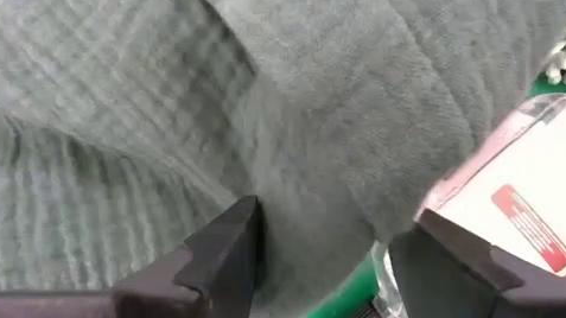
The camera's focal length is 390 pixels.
What's farther from the viewpoint: point (442, 303) or the red label located at (533, 228)?
Options: the red label located at (533, 228) | point (442, 303)
the red label located at (533, 228)
Point (161, 281): more than 100 millimetres from the lens or not?
Options: No | Yes
No
Tell me the distance from the camera to point (123, 269).
Options: 130 millimetres | 75 millimetres | 43 millimetres | 25 millimetres
130 millimetres
Point (215, 281) — depth?
Options: 38 millimetres | 62 millimetres
62 millimetres
How far back from the lens is point (212, 286)?
Options: 630 millimetres | 132 millimetres | 61 millimetres | 289 millimetres
61 millimetres
distance from point (212, 286) to the red label located at (533, 228)?
Options: 120 millimetres | 207 millimetres | 357 millimetres | 617 millimetres
207 millimetres
Compared with point (561, 161), is point (386, 198) closer to the camera?
Options: Yes | No
Yes
